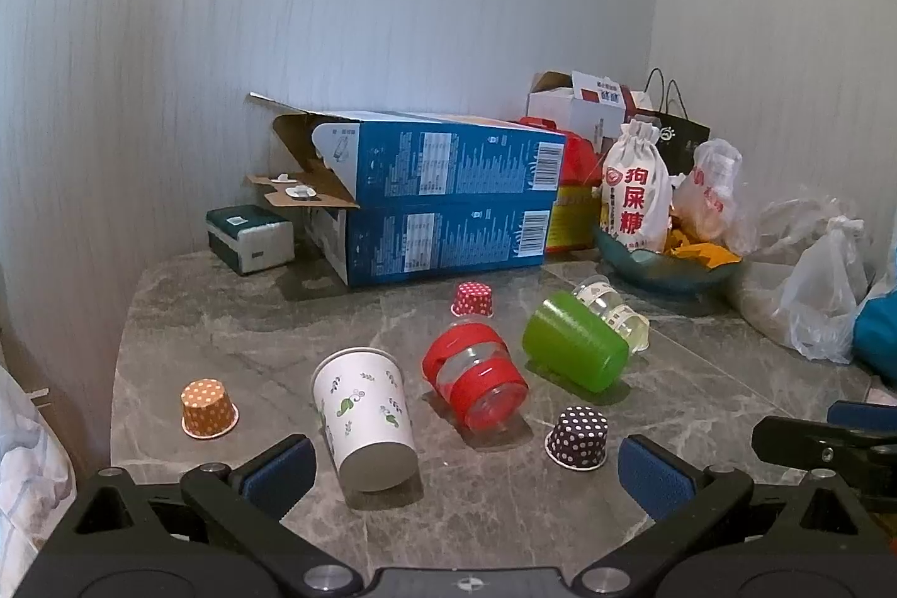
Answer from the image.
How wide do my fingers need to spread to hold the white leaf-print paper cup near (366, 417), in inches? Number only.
2.2
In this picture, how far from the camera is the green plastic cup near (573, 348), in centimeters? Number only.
40.8
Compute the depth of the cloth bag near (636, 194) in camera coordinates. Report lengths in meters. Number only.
0.599
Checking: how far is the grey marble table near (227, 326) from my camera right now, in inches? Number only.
18.2
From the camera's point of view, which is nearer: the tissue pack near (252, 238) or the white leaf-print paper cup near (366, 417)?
white leaf-print paper cup
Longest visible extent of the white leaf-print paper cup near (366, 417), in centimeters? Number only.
9.9
